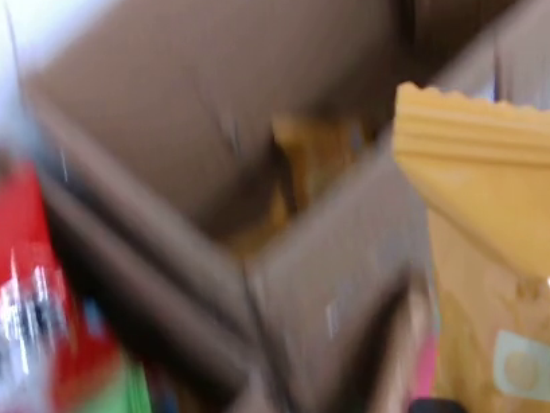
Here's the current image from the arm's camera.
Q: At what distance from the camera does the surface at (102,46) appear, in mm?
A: I'd say 411 mm.
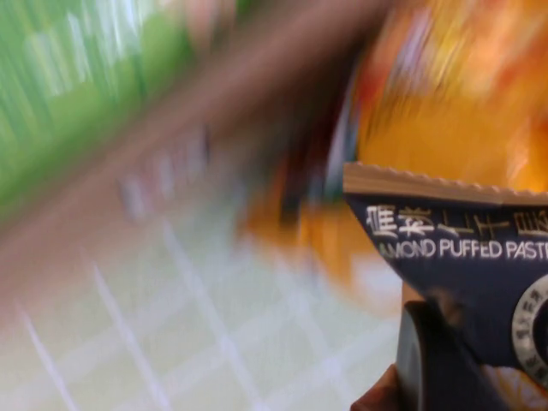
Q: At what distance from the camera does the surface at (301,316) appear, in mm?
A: I'd say 316 mm.
